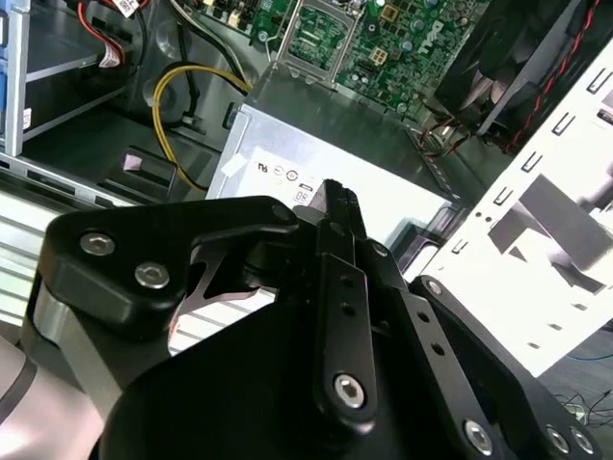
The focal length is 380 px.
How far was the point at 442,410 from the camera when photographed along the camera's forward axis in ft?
0.22

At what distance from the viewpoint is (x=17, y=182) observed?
0.715 feet

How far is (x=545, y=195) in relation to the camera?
0.34 meters

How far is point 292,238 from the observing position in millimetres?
115

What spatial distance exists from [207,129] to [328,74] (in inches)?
4.91

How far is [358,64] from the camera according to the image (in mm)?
314

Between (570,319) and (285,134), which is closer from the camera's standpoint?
(285,134)

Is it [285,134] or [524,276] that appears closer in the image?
[285,134]

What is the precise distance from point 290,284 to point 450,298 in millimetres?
50

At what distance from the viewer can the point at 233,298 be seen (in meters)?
0.11

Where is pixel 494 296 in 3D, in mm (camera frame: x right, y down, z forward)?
(232, 82, 467)

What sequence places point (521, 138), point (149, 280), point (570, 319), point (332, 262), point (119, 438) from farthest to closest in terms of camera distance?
point (570, 319), point (521, 138), point (332, 262), point (149, 280), point (119, 438)

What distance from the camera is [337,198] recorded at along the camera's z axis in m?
0.15

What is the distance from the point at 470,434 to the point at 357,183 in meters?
0.17

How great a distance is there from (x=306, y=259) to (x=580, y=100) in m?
0.16

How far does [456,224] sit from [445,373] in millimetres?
162

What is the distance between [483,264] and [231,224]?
1.350 feet

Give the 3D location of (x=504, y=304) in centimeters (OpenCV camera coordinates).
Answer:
(24.7, 9.3, 47.3)

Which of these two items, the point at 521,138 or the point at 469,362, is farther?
the point at 521,138

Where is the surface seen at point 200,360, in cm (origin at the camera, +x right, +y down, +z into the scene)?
(-1.8, 2.2, 6.6)

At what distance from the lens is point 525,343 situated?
510 mm

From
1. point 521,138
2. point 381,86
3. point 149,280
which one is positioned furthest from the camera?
point 381,86

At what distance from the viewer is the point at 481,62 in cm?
23.1
